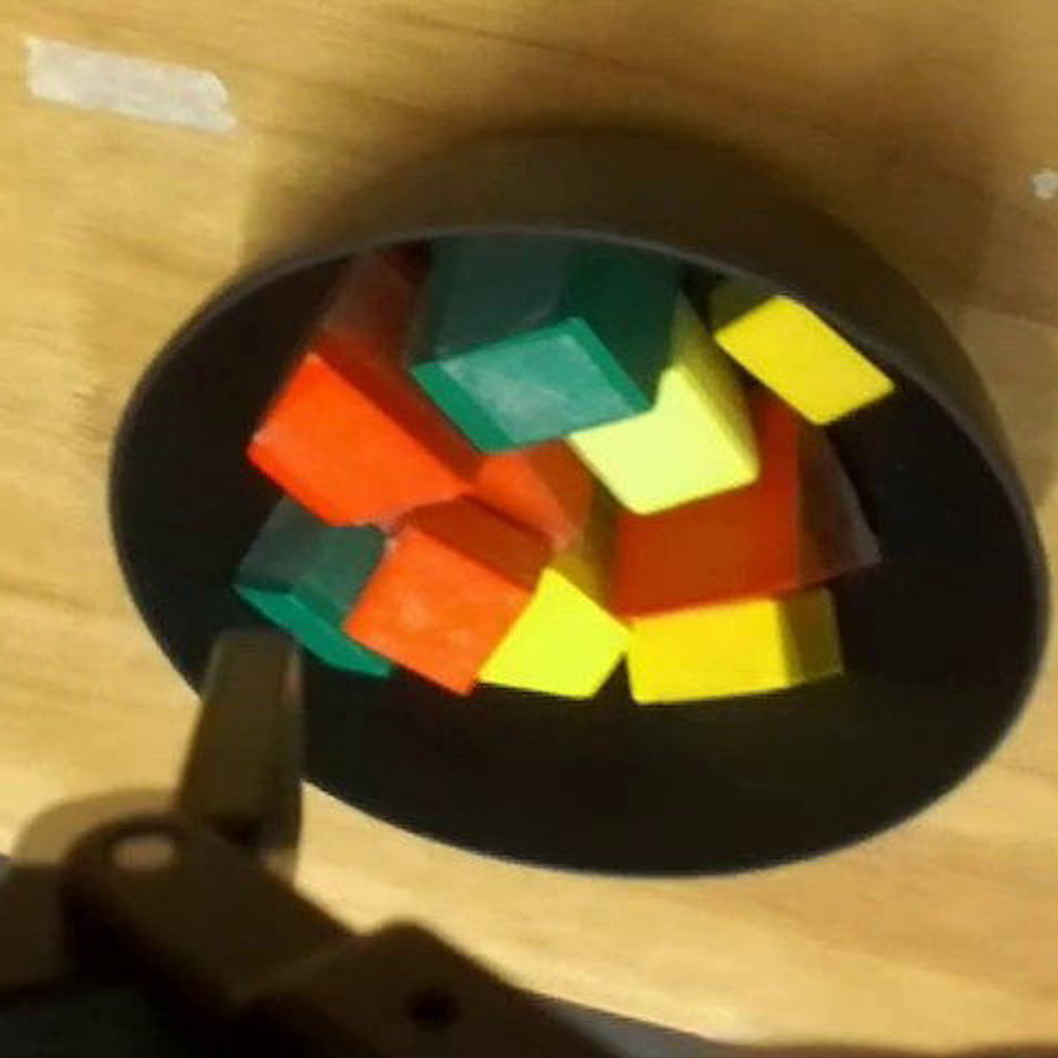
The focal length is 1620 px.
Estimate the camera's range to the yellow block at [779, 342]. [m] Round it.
0.29 metres.

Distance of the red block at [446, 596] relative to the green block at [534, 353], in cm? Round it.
6 centimetres.

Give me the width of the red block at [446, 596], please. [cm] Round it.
3 centimetres.

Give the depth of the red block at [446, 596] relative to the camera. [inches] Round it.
12 inches.

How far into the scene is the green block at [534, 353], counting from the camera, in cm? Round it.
28 centimetres.

